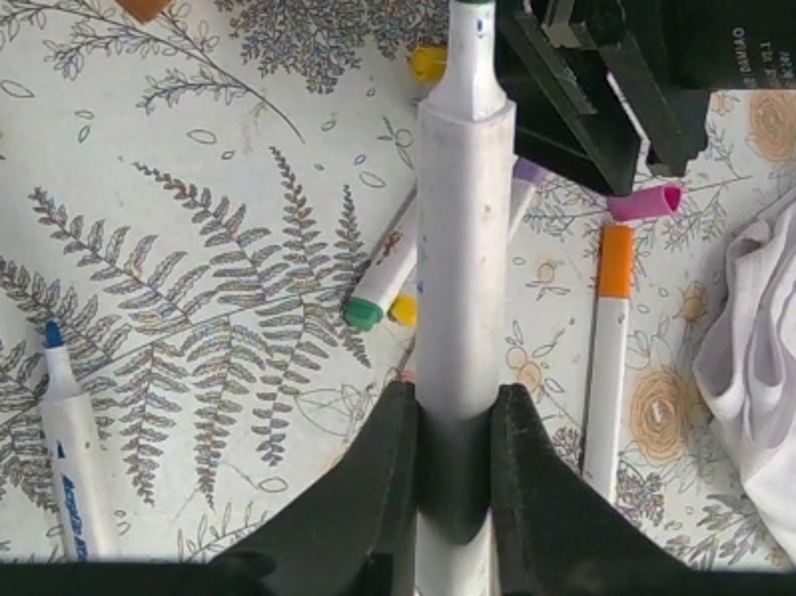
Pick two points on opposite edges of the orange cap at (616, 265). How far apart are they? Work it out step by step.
True size: about 2.9 cm
Endpoints: (614, 295), (619, 226)
Size in the image = sqrt((619 - 614)^2 + (295 - 226)^2) = 69 px
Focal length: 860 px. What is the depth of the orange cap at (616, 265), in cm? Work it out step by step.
Depth = focal length * true size / size in the image = 860 * 2.9 / 69 = 36.1 cm
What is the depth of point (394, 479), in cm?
9.8
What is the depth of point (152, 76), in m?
0.251
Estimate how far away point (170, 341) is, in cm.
25.0
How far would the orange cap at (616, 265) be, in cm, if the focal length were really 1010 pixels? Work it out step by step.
Depth = focal length * true size / size in the image = 1010 * 2.9 / 69 = 42.4 cm
